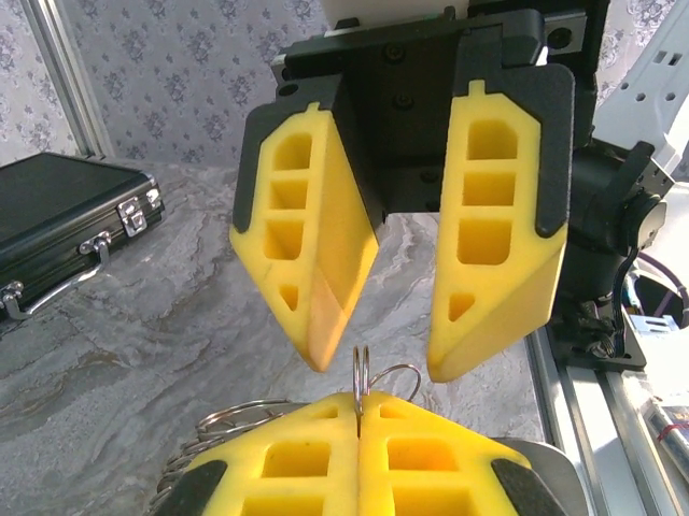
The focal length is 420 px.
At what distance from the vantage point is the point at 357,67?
0.120m

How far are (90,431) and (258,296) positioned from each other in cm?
17.5

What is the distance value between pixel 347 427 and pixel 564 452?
0.275 metres

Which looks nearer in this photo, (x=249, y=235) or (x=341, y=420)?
(x=341, y=420)

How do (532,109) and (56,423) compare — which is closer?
(532,109)

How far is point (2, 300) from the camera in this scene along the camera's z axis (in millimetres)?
362

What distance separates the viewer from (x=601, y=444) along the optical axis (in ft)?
0.942

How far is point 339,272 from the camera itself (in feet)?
0.378

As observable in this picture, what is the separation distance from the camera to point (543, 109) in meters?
0.090

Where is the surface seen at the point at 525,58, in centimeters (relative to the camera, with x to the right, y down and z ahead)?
(4.1, -4.6, 9.7)

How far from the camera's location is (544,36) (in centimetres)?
10.3

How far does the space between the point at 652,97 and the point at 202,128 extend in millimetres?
662

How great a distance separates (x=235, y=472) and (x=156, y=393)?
0.301 meters

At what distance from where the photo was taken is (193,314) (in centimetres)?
39.5

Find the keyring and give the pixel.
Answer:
(361, 371)

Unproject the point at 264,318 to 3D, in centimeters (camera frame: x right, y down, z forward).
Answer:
(-7.9, 5.5, 39.0)

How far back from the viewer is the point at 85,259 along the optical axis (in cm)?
43.2

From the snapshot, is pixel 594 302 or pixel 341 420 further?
pixel 594 302
